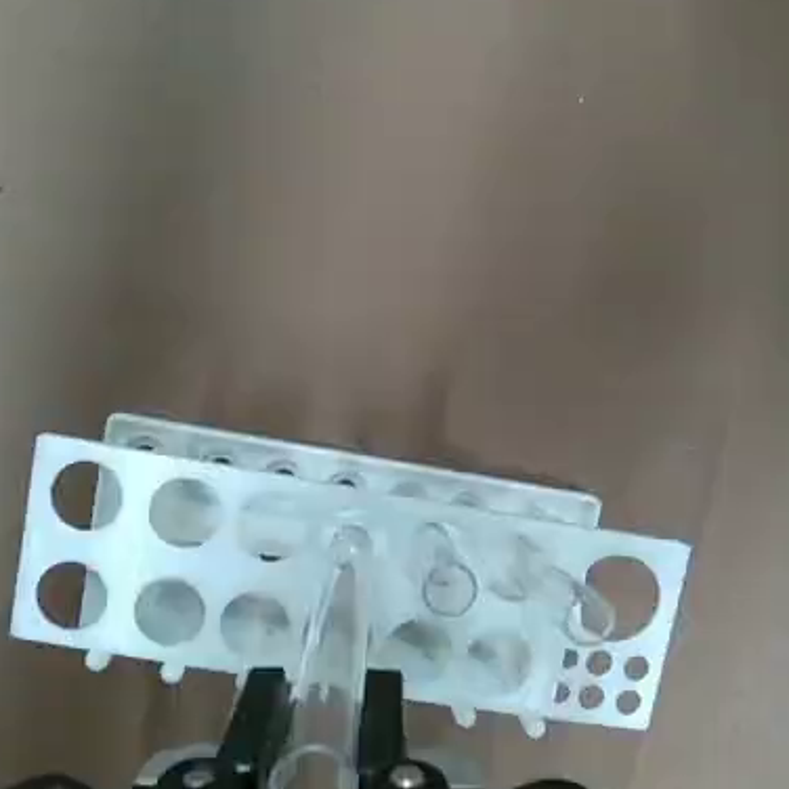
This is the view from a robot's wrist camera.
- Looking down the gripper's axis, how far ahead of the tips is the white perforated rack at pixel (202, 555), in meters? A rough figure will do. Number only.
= 0.11
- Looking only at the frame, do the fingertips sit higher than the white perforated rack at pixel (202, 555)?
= no
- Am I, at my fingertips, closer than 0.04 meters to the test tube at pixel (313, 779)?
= yes
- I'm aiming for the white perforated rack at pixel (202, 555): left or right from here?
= left
